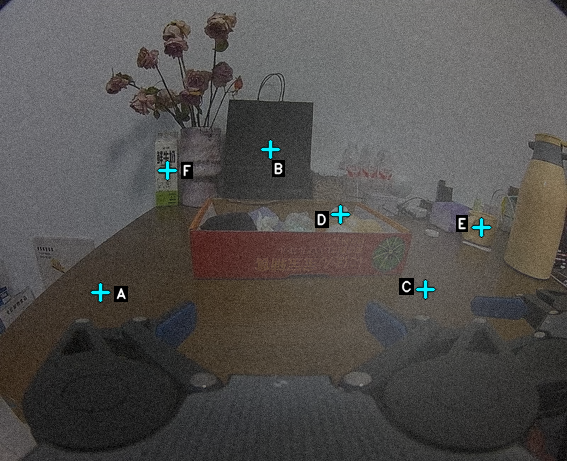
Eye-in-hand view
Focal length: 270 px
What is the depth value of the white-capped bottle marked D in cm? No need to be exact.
43cm or so.

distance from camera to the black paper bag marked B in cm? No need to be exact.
It's 75cm away.

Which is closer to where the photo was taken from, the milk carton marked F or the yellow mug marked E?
The yellow mug is nearer the lens.

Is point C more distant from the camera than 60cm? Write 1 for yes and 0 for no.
0

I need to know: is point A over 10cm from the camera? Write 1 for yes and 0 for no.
1

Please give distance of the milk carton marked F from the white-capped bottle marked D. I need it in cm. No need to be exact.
I get 58cm.

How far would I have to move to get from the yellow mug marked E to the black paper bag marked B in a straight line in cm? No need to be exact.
Close to 65cm.

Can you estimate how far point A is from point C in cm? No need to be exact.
It comes to 47cm.

